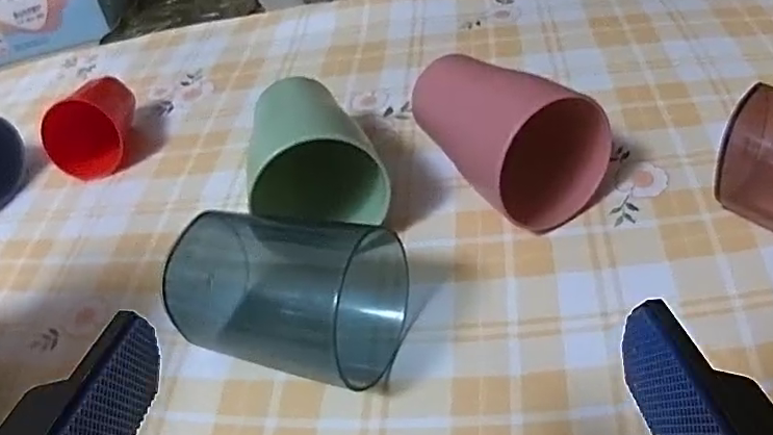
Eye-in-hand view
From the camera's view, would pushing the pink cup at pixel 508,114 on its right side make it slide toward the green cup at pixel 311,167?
Yes
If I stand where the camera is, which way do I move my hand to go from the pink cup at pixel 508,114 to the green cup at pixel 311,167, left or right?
Left
